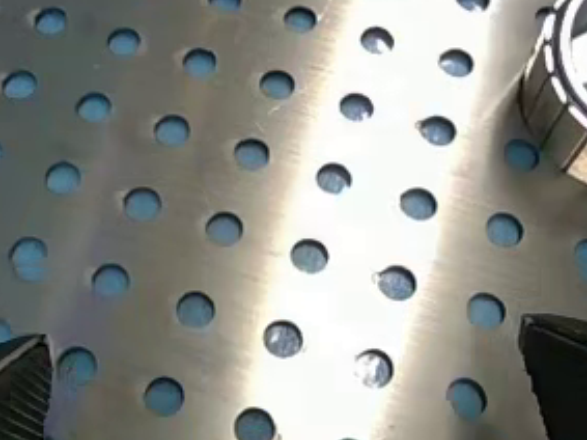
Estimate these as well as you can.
- greater camera distance (the point at [480, 117], the point at [320, 397]): point at [480, 117]
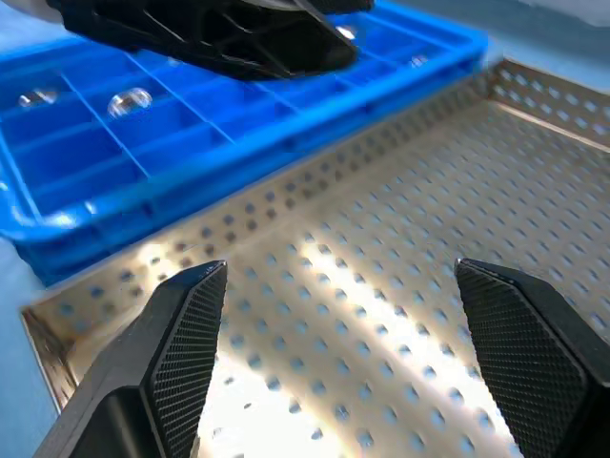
- greater camera distance (the point at [172, 399], the point at [250, 242]): point at [250, 242]
